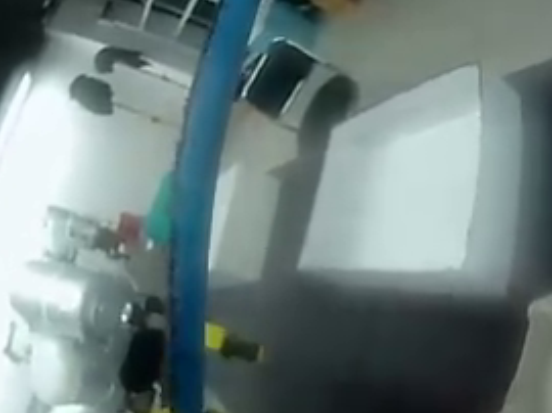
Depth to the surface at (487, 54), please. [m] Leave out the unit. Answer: 1.669
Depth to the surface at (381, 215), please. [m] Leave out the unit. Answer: 0.762
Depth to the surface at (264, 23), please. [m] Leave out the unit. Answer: 3.477
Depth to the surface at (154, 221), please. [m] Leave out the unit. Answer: 1.949
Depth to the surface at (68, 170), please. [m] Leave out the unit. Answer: 4.170
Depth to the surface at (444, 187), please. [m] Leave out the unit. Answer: 0.637
